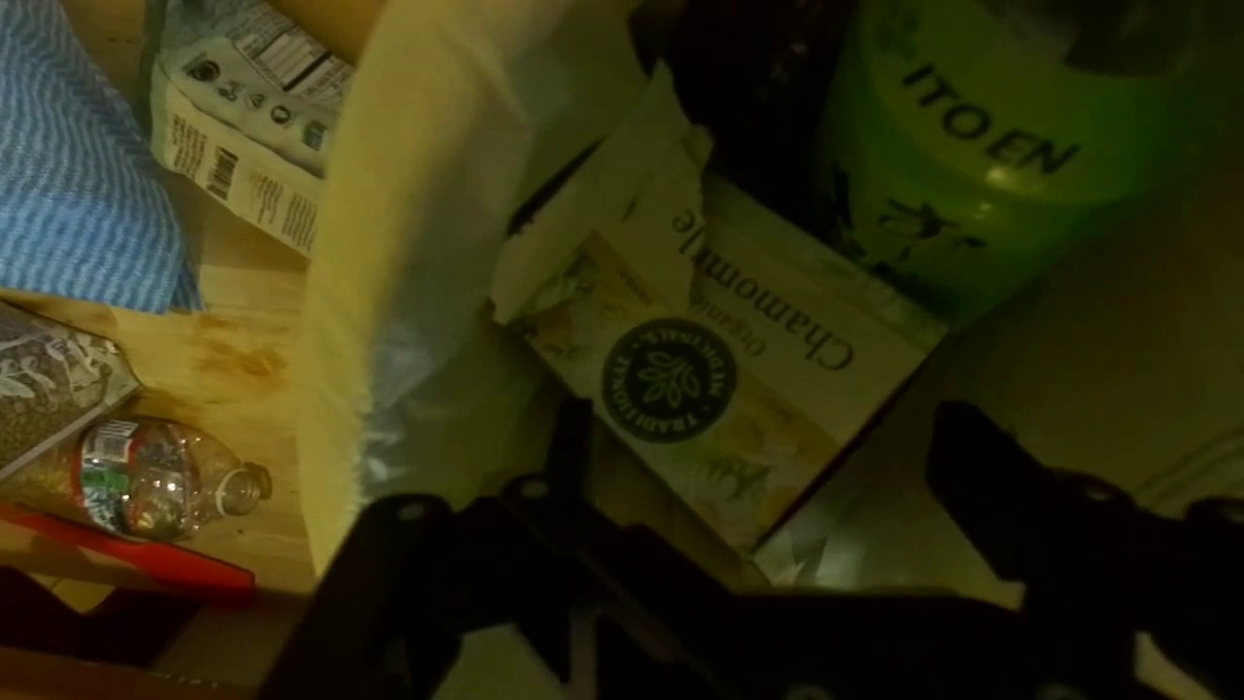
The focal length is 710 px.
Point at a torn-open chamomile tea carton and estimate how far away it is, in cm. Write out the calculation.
Position in the image: (736, 346)
Edge pixels: (565, 184), (847, 445)
Size in the image = √((847 - 565)² + (445 - 184)²) = 384 px
Physical size ≈ 8.2 cm
Distance from the camera = focal length × physical size / size in the image = 710 × 8.2 / 384 = 15.2 cm
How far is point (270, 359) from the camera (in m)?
0.40
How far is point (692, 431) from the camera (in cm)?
16.2
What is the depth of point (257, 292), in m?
0.38
